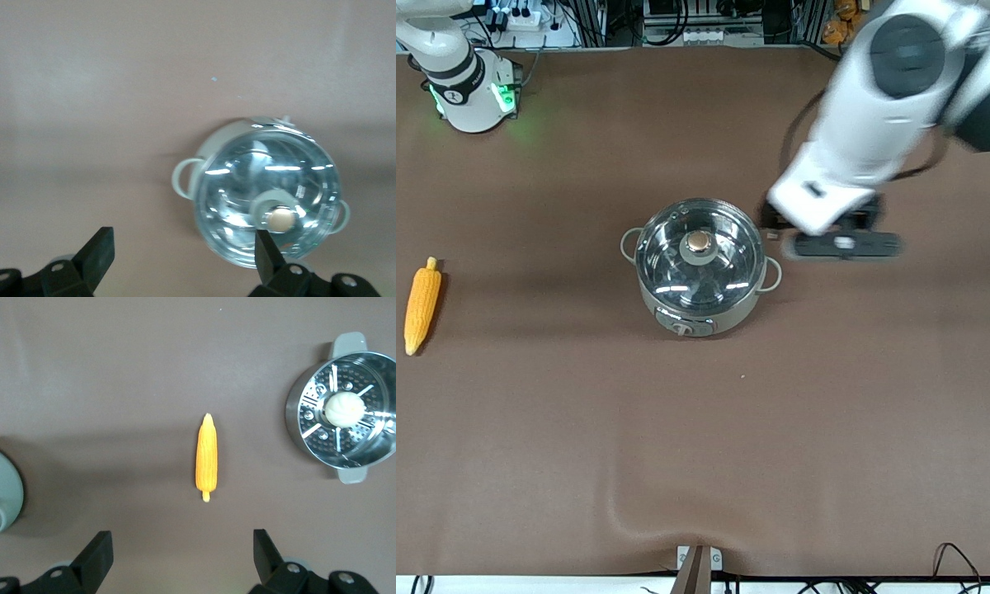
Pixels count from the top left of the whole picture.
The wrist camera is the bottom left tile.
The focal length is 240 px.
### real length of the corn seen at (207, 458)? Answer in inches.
8.3

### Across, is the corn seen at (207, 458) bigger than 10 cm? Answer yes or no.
no

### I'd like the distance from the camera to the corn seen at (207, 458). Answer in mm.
539

